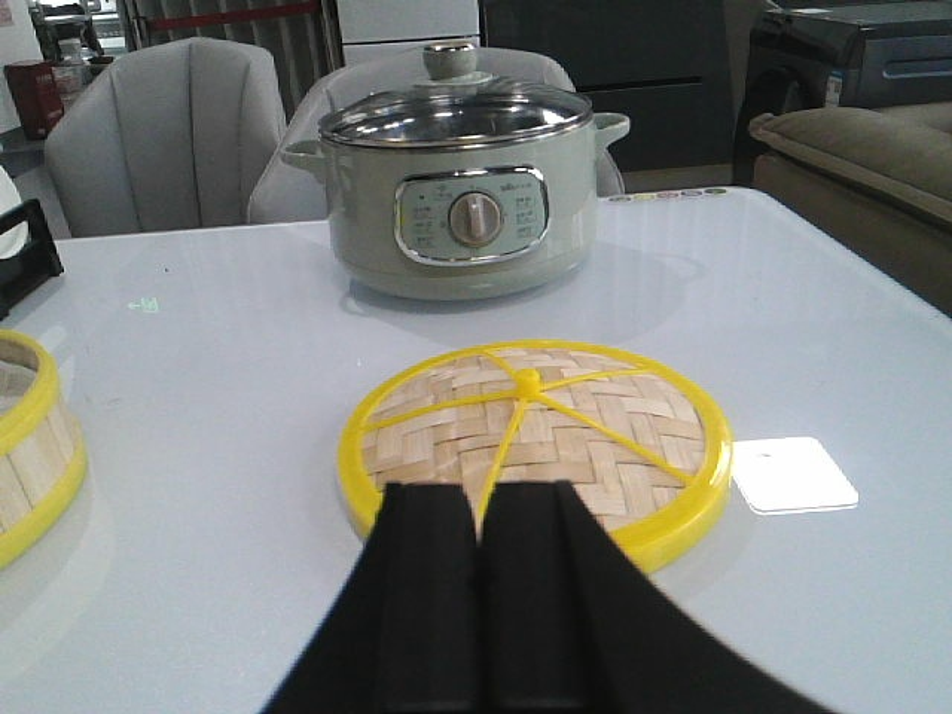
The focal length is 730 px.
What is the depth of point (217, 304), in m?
0.662
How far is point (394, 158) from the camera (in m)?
0.555
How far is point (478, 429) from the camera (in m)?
0.394
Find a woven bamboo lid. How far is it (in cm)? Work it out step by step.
Location: (597, 417)
Edge pixels: (349, 422), (728, 472)
Size in pixels = sqrt((728 - 349)**2 + (472 - 422)**2) = 382 px
Real size ~ 21.2 cm
Depth = focal length * real size / size in pixels = 730 * 21.2 / 382 = 40.5 cm
